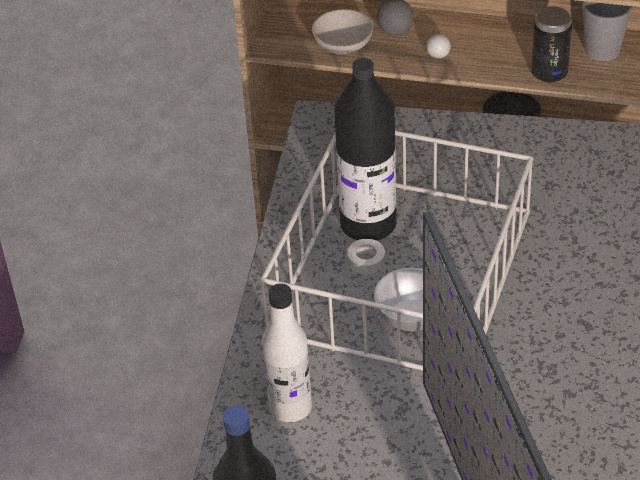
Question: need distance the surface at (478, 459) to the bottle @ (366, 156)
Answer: 2.0 ft

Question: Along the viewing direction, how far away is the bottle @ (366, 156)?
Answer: 7.5 ft

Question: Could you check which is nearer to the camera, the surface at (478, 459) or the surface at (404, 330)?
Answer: the surface at (478, 459)

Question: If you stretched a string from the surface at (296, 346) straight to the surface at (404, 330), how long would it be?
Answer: 0.8 ft

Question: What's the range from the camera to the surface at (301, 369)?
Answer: 6.9 ft

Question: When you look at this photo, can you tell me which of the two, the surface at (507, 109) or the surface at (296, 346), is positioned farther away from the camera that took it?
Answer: the surface at (507, 109)

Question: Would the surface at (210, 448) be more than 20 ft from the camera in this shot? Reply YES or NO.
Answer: NO

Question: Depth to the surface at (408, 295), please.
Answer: 7.6 ft

